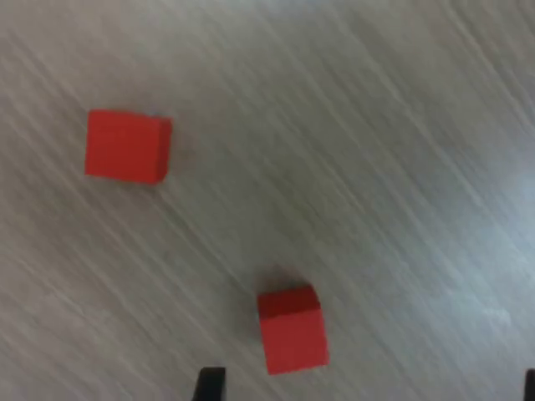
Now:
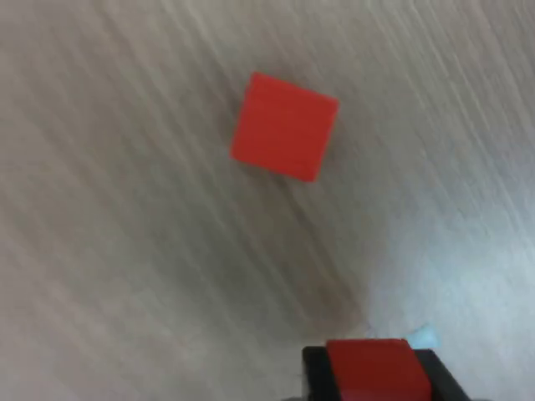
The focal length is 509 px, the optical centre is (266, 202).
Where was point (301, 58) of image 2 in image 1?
[144, 91]
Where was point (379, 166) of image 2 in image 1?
[225, 164]
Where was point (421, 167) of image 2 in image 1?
[258, 160]
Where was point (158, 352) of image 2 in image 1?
[80, 340]
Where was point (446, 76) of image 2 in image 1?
[260, 87]
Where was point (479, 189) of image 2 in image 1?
[307, 169]
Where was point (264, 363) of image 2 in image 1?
[168, 337]
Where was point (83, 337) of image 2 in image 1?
[18, 336]
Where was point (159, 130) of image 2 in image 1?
[45, 163]
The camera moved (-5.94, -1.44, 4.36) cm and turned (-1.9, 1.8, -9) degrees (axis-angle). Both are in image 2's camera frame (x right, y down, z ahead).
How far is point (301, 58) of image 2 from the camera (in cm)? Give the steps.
In image 1: (144, 91)
Lens distortion: small
Corrected for the turn = (144, 91) rotated by (1.9, -1.8, 9) degrees = (146, 53)
Disparity in x = 146 - 301 = -155 px
Pixels from centre = 146 - 266 = -120 px
Depth = (focal length * move right - pixels from centre * move ahead) / disparity = (509 * (-5.94) - (-120) * 4.36) / (-155) = (-3023.46 - (-523.2)) / (-155) = -2500.26 / (-155) = 16.1 cm
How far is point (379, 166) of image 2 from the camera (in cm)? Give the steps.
In image 1: (225, 164)
Lens distortion: small
Corrected for the turn = (225, 164) rotated by (1.9, -1.8, 9) degrees = (217, 140)
Disparity in x = 217 - 379 = -162 px
Pixels from centre = 217 - 266 = -49 px
Depth = (focal length * move right - pixels from centre * move ahead) / disparity = (509 * (-5.94) - (-49) * 4.36) / (-162) = (-3023.46 - (-213.64)) / (-162) = -2809.82 / (-162) = 17.3 cm
